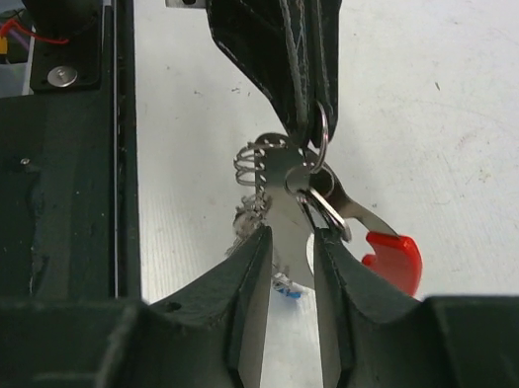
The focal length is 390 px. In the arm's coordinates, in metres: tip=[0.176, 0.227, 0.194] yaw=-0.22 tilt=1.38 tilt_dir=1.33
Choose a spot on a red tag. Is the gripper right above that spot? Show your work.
Red tag: at (395, 261)
Going straight down, the gripper lands at: (276, 326)
Offset right in the image ≈ 0.050 m
Offset up in the image ≈ 0.002 m
Image right, in the arm's axes = (cos(yaw), sin(yaw)) = (cos(-0.22), sin(-0.22)) = (0.976, -0.218)
Image up, in the arm's axes = (-sin(yaw), cos(yaw)) = (0.218, 0.976)
Move = offset right × image right + offset up × image up = 0.050 × (0.976, -0.218) + 0.002 × (0.218, 0.976) = (0.049, -0.009) m
Target = tip + move = (0.176, 0.227) + (0.049, -0.009) = (0.225, 0.218) m
Distance to move = √(0.049² + (-0.009)²) = 0.050 m
Lined up (within 0.02 m)? 0.050 ≥ 0.02, so no
